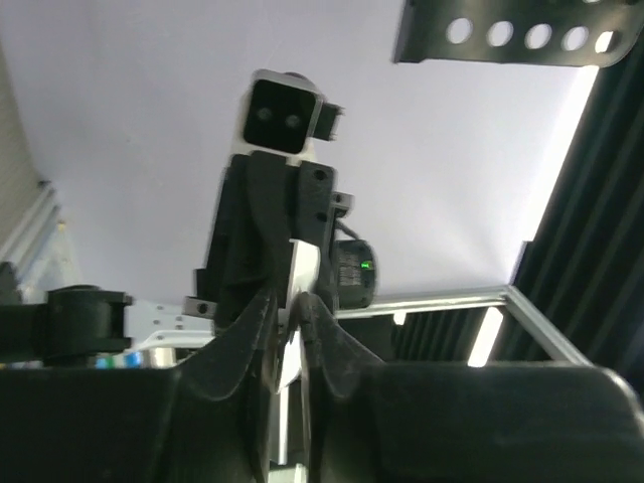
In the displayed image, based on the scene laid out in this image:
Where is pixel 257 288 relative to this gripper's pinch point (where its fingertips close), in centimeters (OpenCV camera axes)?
(-1.9, 0.4, 5.9)

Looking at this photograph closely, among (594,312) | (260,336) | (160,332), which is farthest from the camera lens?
(594,312)

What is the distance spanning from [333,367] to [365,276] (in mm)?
256

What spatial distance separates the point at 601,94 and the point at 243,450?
2.489 metres

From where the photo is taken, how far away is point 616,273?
2.388 m

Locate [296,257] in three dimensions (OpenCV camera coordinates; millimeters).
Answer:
(-11, 6, 175)

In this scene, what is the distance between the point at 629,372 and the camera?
2.373m

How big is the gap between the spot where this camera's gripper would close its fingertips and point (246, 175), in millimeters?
101

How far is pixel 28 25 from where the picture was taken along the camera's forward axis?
0.538m

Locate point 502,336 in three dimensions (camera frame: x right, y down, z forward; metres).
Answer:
(1.261, 0.669, 3.125)

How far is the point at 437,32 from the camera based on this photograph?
0.392 m

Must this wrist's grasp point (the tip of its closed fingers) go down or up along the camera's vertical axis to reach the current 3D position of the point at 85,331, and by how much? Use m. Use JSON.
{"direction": "down", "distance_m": 0.074}

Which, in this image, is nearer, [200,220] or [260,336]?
[260,336]

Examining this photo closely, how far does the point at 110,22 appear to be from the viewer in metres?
0.565

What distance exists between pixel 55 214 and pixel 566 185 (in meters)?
2.410

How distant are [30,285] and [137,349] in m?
0.229

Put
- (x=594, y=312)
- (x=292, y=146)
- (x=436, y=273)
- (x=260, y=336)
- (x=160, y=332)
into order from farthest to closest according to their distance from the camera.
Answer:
(x=594, y=312) → (x=436, y=273) → (x=160, y=332) → (x=292, y=146) → (x=260, y=336)

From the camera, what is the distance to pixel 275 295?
14.9 centimetres

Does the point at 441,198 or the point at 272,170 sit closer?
the point at 272,170

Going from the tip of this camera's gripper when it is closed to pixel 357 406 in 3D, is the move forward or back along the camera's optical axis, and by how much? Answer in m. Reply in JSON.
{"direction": "back", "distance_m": 0.105}

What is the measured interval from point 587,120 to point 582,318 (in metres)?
1.128

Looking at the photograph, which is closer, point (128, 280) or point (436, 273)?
point (128, 280)

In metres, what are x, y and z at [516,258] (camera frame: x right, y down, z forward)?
(0.429, 0.037, 0.989)

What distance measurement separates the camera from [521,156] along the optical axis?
2.775ft

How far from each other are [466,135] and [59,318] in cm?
69.9

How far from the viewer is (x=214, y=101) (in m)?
0.658

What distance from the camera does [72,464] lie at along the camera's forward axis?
29 millimetres
